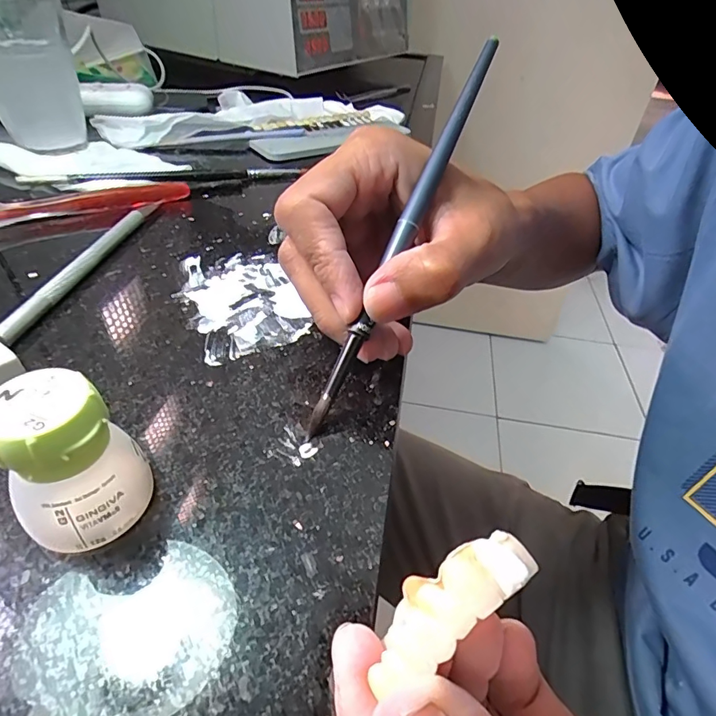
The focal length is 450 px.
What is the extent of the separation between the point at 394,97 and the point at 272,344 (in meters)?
0.575

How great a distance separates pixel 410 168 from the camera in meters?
0.171

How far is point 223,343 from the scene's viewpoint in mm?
191

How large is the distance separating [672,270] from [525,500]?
9.70 inches

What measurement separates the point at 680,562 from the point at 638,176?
0.244 metres

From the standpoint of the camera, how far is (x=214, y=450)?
151 millimetres

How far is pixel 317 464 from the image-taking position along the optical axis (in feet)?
0.492

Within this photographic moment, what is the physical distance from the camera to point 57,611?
113 millimetres

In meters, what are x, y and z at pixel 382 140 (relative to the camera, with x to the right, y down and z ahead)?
(0.009, -0.080, 0.167)

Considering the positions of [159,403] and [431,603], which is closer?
[431,603]

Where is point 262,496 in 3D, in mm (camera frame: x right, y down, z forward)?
(-30, 43, 140)

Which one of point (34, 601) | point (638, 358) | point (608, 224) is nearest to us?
point (34, 601)

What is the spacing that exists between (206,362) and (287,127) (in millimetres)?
294

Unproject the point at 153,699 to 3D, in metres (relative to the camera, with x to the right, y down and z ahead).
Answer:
(-0.045, 0.076, 0.101)

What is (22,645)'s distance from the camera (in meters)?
0.107

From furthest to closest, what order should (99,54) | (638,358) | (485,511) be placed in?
(638,358), (99,54), (485,511)

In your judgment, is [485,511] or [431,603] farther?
[485,511]

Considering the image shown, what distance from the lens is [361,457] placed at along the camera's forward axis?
15.3 centimetres

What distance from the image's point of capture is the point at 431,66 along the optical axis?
85.8 centimetres

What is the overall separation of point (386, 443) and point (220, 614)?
0.233 feet

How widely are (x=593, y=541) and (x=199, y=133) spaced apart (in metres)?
0.485

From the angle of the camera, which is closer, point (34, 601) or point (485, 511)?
point (34, 601)

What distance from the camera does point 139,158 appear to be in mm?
339
